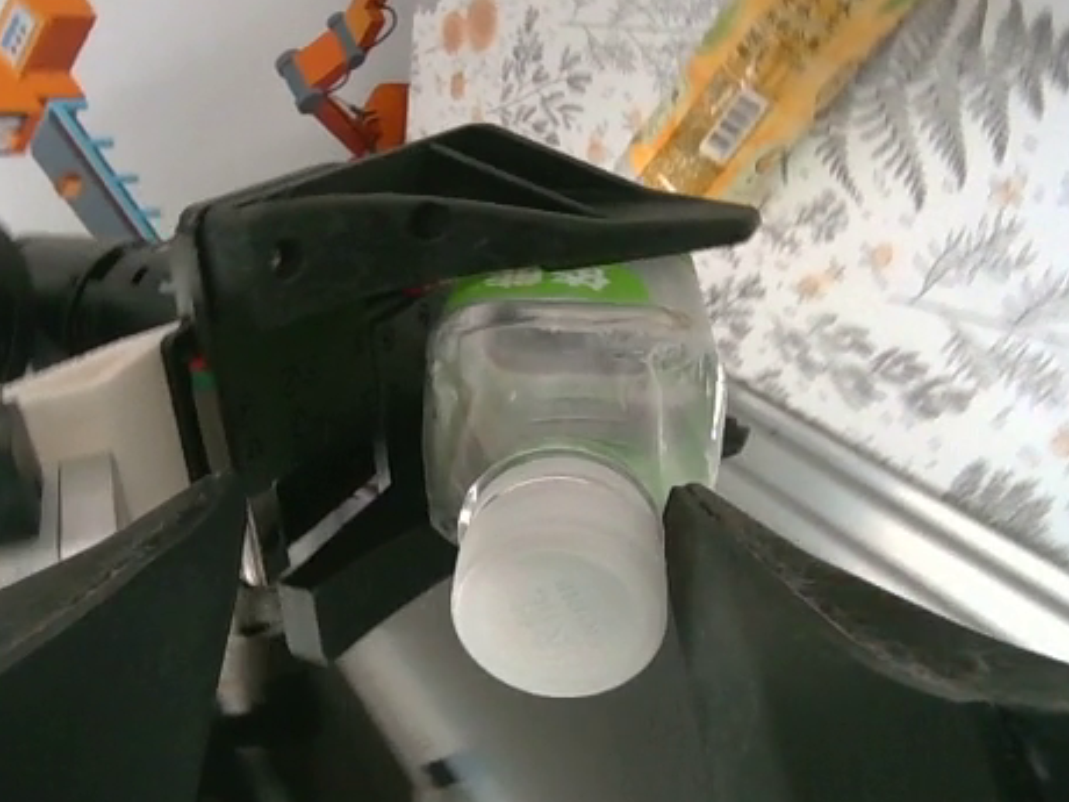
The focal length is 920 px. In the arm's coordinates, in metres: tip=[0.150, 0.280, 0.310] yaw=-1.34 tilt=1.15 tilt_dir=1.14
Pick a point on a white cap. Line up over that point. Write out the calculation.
White cap: at (558, 584)
Spot straight below the gripper: (462, 492)
Gap right in the picture ≈ 0.027 m
Gap up in the picture ≈ -0.004 m
Picture right, in the arm's axes = (cos(yaw), sin(yaw)) = (cos(-1.34), sin(-1.34)) = (0.229, -0.973)
Picture up, in the arm's axes = (-sin(yaw), cos(yaw)) = (0.973, 0.229)
Move = gap right * picture right + gap up * picture up = 0.027 * (0.229, -0.973) + (-0.004) * (0.973, 0.229) = (0.002, -0.027) m
Goal = tip + move = (0.150, 0.280) + (0.002, -0.027) = (0.152, 0.253) m
Distance to move = sqrt(0.002^2 + (-0.027)^2) = 0.027 m
Lined up before the move (within 0.02 m)? 0.027 >= 0.02, so no
